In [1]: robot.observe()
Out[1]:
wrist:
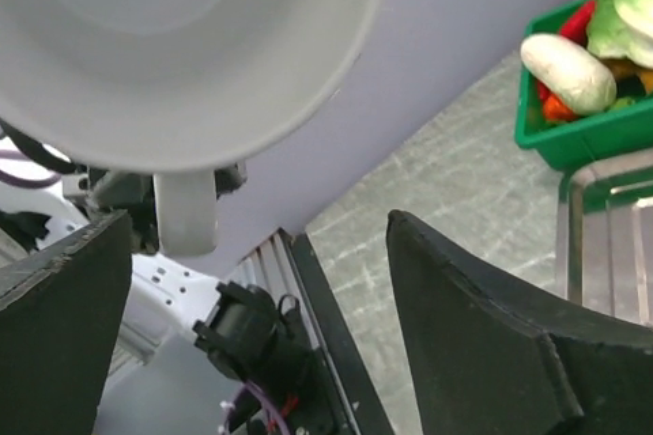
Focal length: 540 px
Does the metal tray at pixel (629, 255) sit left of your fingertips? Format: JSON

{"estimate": false}

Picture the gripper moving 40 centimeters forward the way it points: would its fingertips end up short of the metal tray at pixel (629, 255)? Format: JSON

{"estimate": false}

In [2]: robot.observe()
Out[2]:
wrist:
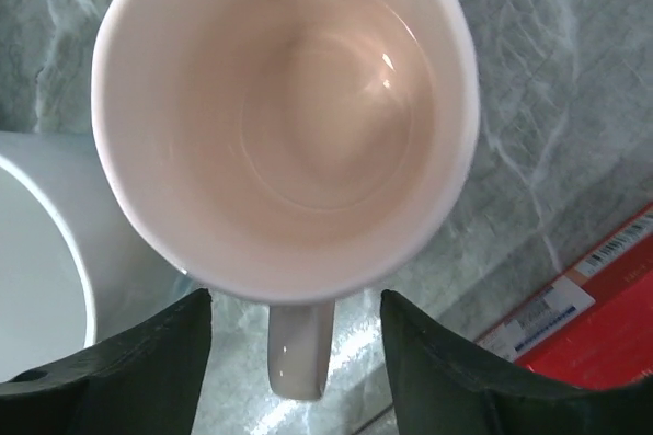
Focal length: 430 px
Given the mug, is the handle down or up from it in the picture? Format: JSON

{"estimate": "down"}

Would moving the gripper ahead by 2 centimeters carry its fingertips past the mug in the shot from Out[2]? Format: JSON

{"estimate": false}

